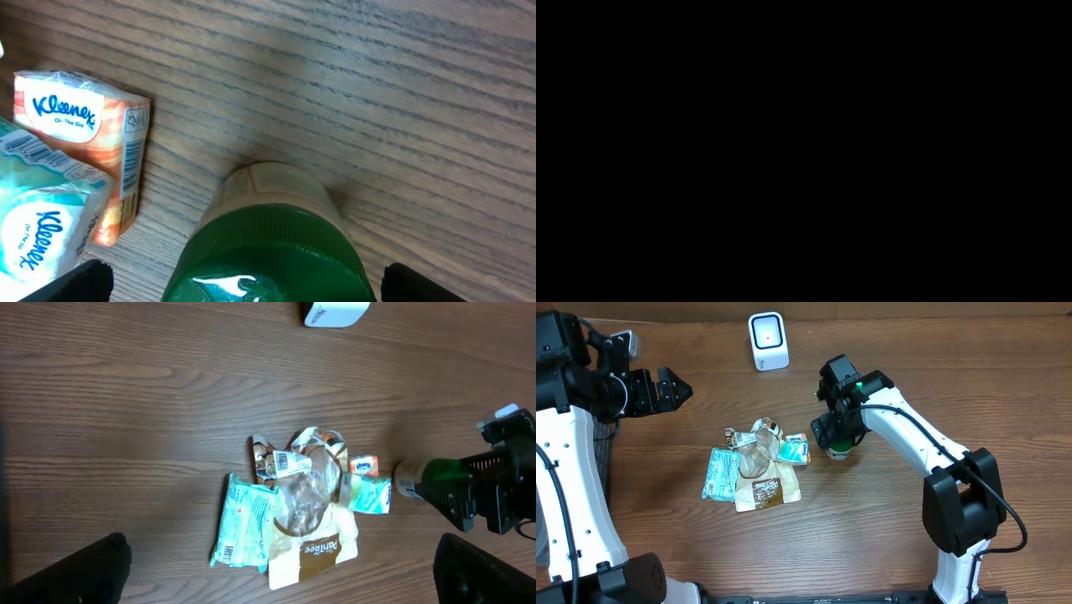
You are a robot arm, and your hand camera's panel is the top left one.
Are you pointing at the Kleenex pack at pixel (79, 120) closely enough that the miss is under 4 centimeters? Nope.
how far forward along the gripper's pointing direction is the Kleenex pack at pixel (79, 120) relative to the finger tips 2.3 inches.
